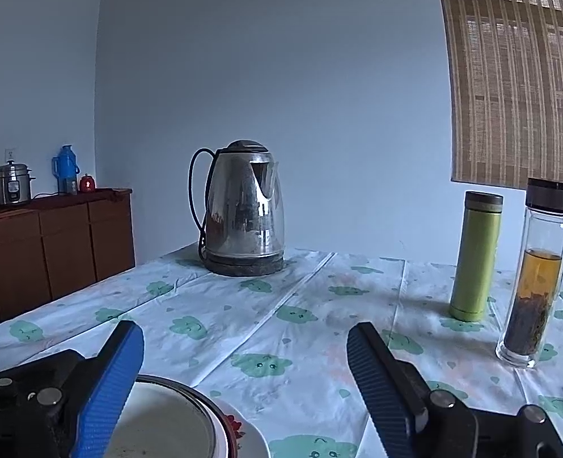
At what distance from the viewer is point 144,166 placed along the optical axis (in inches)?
91.86

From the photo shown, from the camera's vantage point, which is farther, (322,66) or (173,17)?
(173,17)

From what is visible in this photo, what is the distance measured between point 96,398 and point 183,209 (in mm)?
2283

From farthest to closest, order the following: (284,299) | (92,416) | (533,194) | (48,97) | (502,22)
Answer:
(48,97), (502,22), (284,299), (533,194), (92,416)

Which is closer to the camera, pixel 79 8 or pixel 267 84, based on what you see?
pixel 267 84

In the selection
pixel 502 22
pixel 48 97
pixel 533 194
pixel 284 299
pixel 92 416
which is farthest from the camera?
pixel 48 97

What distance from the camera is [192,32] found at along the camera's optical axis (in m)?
1.99

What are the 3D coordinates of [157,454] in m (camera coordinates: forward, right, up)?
(0.173, -0.073, -0.140)

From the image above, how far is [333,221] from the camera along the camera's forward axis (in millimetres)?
1903

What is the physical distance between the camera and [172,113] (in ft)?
7.08

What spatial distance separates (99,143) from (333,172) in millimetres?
1886

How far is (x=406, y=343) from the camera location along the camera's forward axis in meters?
0.40

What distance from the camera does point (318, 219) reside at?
1930 millimetres

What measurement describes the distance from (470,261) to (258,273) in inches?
14.64

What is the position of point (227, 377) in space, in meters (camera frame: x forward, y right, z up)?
(0.333, -0.053, -0.153)

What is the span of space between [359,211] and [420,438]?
71.47 inches

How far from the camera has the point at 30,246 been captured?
5.433 feet

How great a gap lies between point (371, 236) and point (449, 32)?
1.21m

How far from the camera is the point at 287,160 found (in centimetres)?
193.0

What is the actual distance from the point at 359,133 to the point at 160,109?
1.34 meters

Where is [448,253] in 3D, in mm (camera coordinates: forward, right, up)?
(1694, 889, -124)

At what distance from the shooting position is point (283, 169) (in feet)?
6.40
